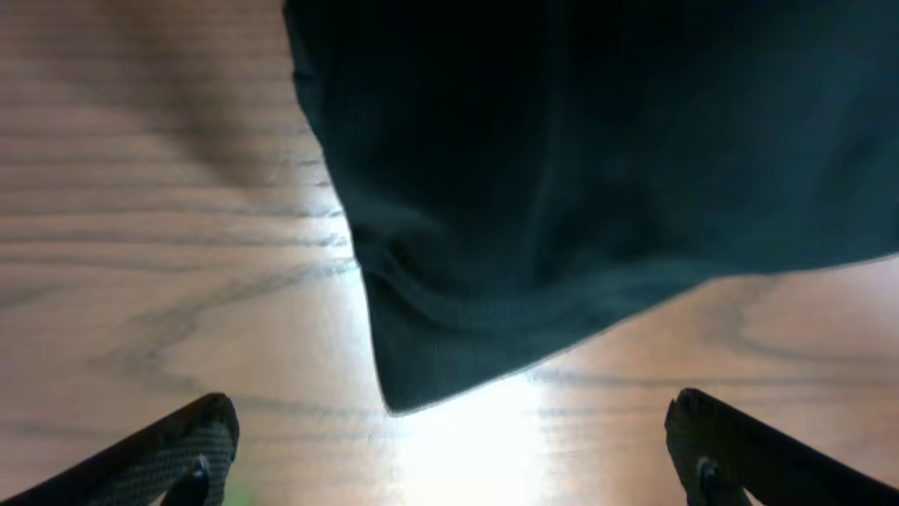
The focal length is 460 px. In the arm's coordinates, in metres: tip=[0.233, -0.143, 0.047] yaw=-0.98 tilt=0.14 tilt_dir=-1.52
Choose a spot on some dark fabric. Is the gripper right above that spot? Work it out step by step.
Dark fabric: at (594, 153)
Where the gripper would land: (429, 275)
Offset right in the picture ≈ 0.047 m
Offset up in the picture ≈ 0.037 m
Picture right, in the arm's axes = (cos(yaw), sin(yaw)) = (cos(-0.98), sin(-0.98)) = (0.557, -0.830)
Picture up, in the arm's axes = (-sin(yaw), cos(yaw)) = (0.830, 0.557)
Move = offset right * picture right + offset up * picture up = 0.047 * (0.557, -0.830) + 0.037 * (0.830, 0.557) = (0.057, -0.018) m
New position = tip + move = (0.233, -0.143) + (0.057, -0.018) = (0.290, -0.161) m
Distance to move = sqrt(0.057^2 + (-0.018)^2) = 0.060 m
Lined up (within 0.02 m)? 0.060 >= 0.02, so no
